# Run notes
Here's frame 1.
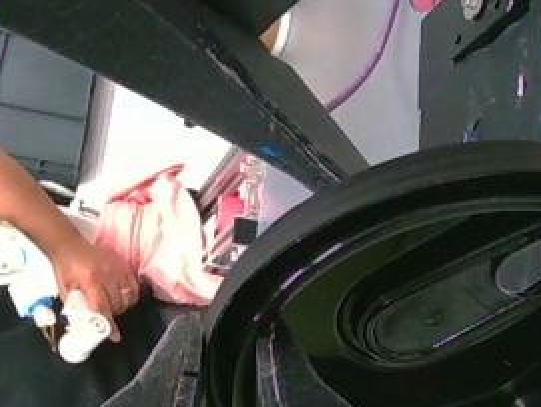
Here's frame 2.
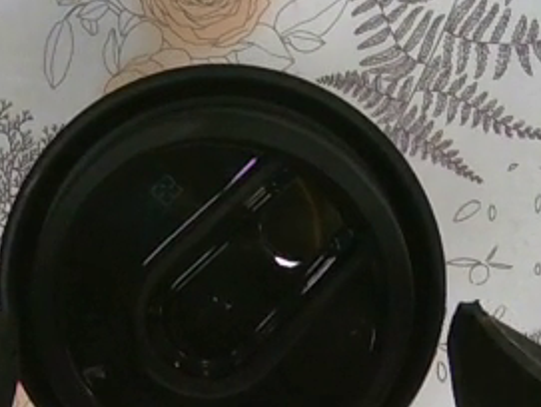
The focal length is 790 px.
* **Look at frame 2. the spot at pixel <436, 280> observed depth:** 15.4 centimetres
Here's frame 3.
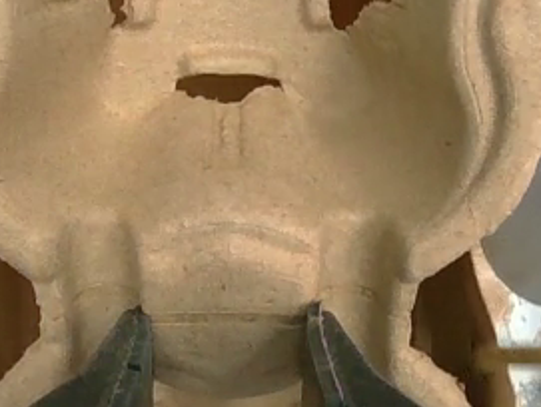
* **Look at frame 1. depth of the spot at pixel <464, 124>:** 45.1 centimetres
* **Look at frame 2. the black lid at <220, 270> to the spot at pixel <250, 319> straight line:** 1.1 centimetres
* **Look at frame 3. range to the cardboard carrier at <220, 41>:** 15.4 centimetres
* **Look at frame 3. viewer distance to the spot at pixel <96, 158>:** 14.3 centimetres
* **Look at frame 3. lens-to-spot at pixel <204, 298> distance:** 13.5 centimetres
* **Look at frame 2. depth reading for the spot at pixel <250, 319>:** 14.5 centimetres
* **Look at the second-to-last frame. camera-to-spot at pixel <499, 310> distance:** 25.7 centimetres
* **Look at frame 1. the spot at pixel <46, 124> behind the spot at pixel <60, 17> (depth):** 218.2 centimetres
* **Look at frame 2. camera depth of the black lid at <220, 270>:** 14.4 centimetres
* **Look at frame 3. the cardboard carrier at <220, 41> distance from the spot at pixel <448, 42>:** 4.8 centimetres
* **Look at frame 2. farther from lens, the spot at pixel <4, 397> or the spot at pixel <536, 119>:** the spot at pixel <536, 119>
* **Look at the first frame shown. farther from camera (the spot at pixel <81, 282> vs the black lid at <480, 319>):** the spot at pixel <81, 282>
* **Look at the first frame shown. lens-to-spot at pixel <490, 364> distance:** 16.3 centimetres
